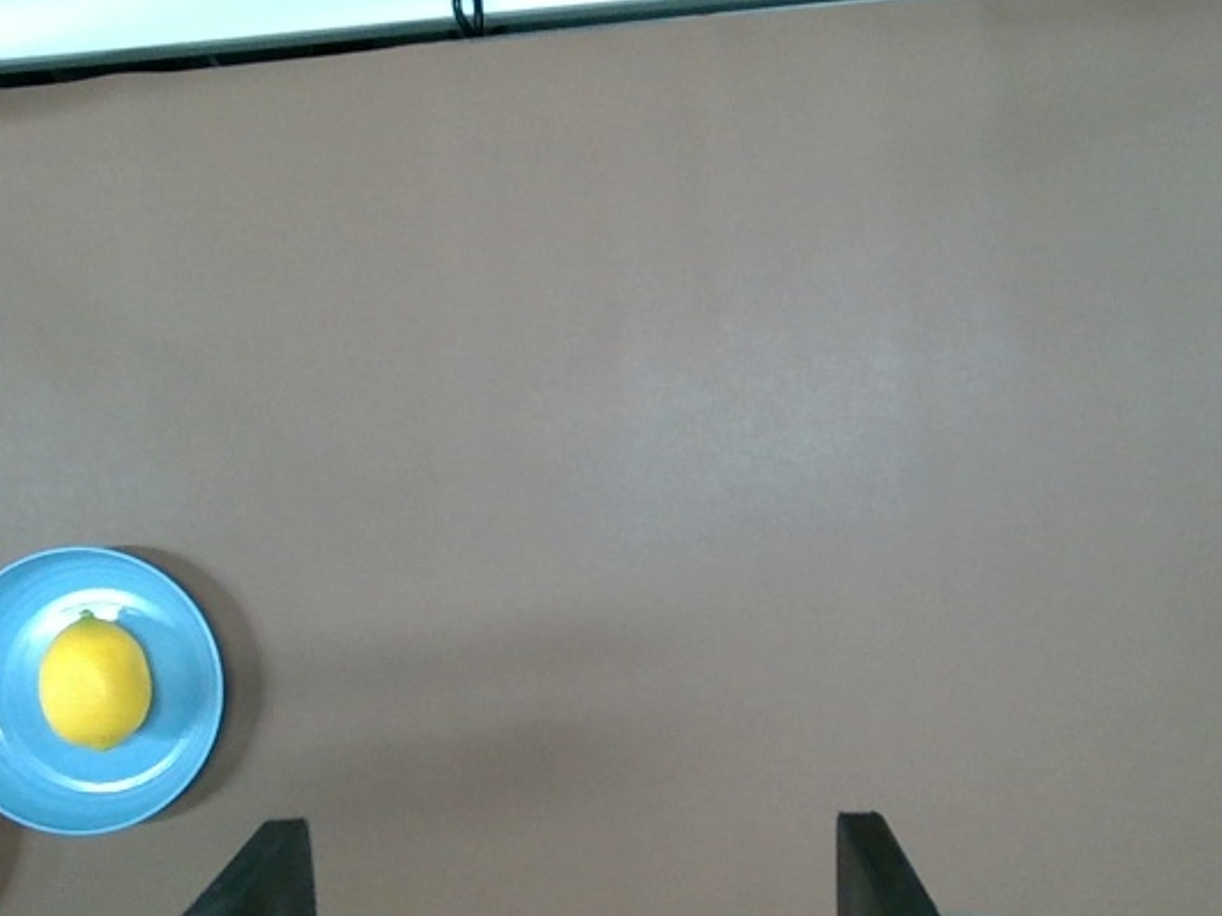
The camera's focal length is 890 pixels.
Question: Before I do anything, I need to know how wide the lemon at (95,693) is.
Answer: About 0.073 m.

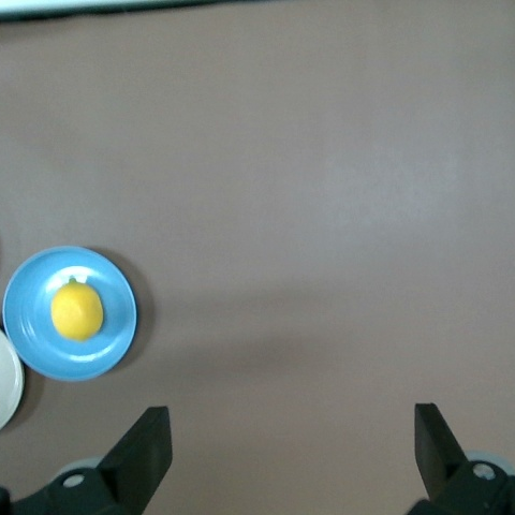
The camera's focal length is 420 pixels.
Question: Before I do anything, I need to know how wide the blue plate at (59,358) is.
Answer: About 0.198 m.

